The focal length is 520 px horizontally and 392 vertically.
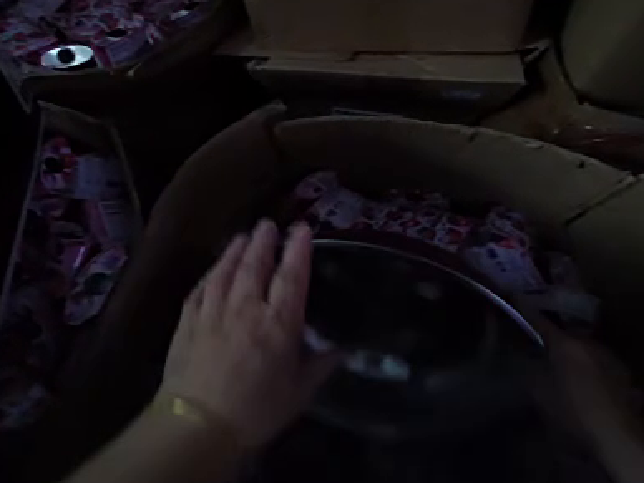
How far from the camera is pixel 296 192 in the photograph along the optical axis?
0.658 metres

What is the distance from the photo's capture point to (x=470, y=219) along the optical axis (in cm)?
67.4

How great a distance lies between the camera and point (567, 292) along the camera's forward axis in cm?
66.8

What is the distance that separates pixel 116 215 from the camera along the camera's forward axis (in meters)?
0.491

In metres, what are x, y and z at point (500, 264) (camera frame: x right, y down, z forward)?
(0.200, 0.030, 0.634)

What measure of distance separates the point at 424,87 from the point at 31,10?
1.932ft

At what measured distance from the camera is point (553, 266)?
2.241 ft

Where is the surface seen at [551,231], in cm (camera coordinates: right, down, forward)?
(27.7, -2.1, 68.1)

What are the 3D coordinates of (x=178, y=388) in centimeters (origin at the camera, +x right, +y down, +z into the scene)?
(-6.9, 9.1, 26.0)

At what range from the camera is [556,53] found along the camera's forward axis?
566 millimetres

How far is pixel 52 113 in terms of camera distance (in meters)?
0.515

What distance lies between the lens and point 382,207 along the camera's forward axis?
70.8 centimetres

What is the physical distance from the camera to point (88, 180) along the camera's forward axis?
53.9 centimetres

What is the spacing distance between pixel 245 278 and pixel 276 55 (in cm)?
47.2

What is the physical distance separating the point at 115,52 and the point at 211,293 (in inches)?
17.48
